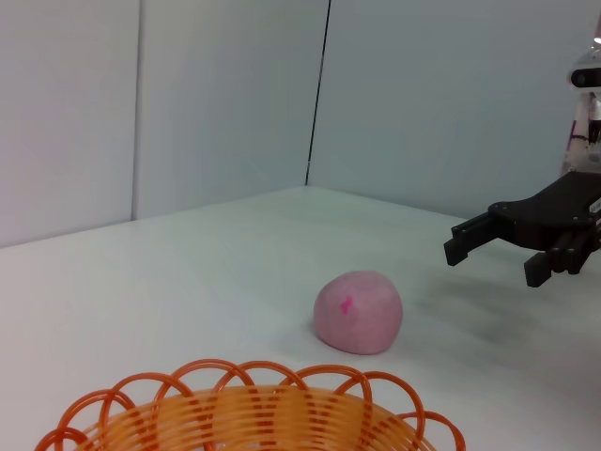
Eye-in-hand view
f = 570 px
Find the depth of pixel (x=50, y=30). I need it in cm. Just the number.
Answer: 49.3
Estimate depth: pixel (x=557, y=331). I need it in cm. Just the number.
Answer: 47.1
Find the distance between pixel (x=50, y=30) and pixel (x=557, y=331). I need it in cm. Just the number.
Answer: 49.3
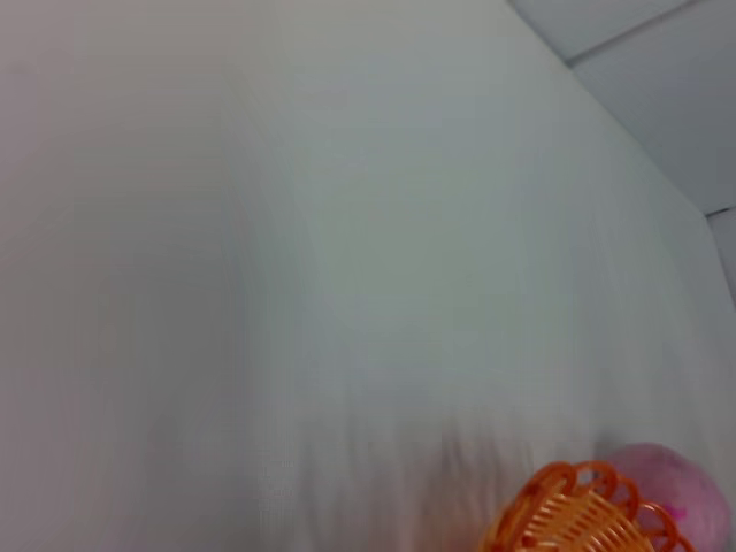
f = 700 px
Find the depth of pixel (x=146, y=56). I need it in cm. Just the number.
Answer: 19.5
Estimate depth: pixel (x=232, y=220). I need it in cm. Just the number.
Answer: 20.2
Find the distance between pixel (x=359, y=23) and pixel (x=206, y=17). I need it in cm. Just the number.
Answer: 9.3
